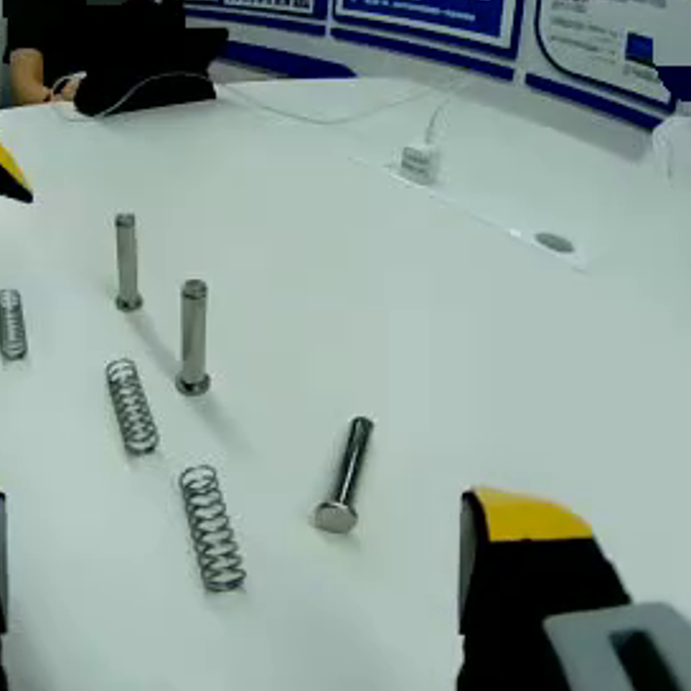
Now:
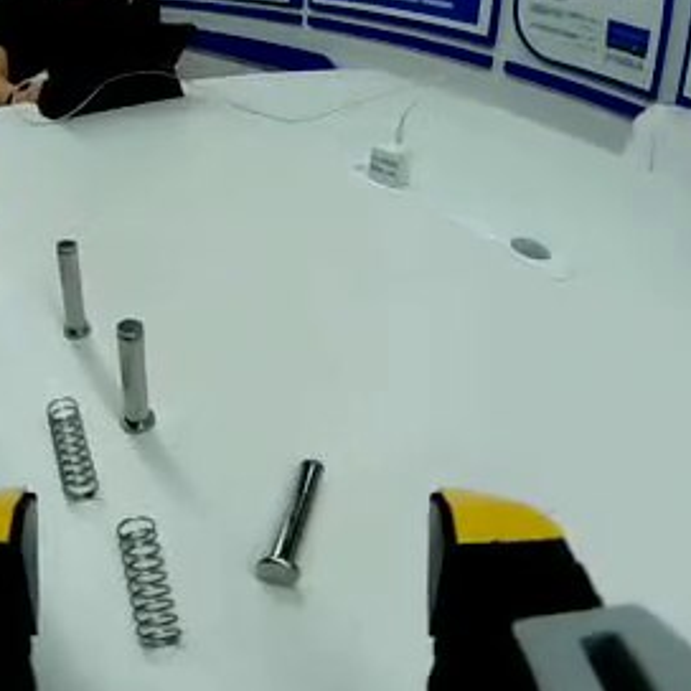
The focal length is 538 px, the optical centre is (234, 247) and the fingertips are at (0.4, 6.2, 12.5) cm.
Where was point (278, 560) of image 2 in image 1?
[337, 504]
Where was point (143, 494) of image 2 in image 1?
[203, 448]
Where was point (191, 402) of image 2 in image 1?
[244, 368]
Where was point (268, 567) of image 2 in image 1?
[326, 512]
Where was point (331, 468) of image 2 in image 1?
[378, 427]
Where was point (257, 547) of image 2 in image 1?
[314, 495]
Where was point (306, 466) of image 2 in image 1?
[356, 423]
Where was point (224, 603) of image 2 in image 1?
[283, 548]
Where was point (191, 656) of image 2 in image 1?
[250, 602]
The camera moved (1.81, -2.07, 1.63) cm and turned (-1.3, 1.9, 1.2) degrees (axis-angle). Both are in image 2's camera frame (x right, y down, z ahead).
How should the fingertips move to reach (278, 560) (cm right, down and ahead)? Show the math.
Match in image 1: (337, 504)
Lens distortion: too large to triangulate
Depth ≈ 16.8 cm
Right of the camera ≈ 1.6 cm
Down from the camera ≈ 11.1 cm
Offset = (right, down, depth) − fingertips = (1.6, 11.1, 16.8) − (0.4, 6.2, 12.5) = (1.2, 4.9, 4.3) cm
Between the fingers? no
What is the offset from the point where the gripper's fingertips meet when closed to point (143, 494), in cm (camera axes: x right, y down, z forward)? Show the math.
Match in image 1: (203, 448)
Lens distortion: too large to triangulate
Depth ≈ 20.6 cm
Right of the camera ≈ -3.8 cm
Down from the camera ≈ 10.3 cm
Offset = (right, down, depth) − fingertips = (-3.8, 10.3, 20.6) − (0.4, 6.2, 12.5) = (-4.2, 4.1, 8.1) cm
Between the fingers? no
